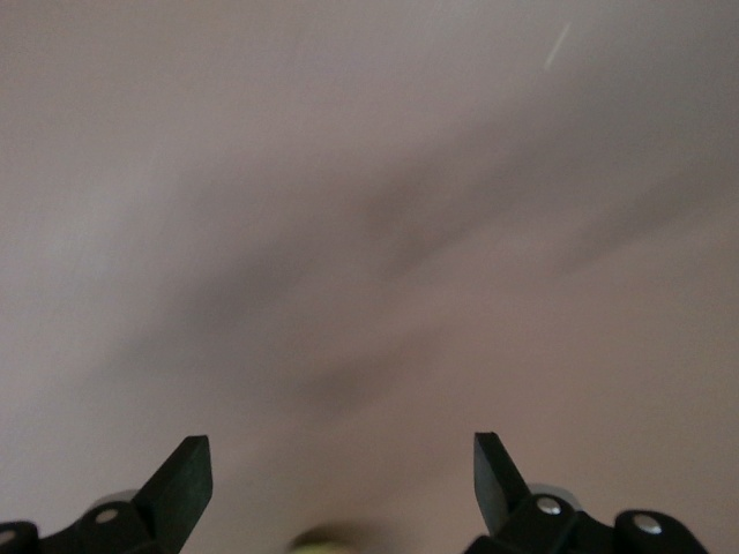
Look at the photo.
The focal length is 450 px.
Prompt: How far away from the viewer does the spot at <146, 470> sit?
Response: Estimated at 31.0 cm.

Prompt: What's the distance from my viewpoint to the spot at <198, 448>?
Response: Around 13.8 cm.

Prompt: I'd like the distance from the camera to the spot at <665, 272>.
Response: Close to 25.0 cm.

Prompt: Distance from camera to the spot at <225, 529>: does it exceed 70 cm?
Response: no

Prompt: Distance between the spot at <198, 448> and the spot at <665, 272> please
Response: Looks like 25.2 cm.

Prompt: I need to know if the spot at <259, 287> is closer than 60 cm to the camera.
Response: yes

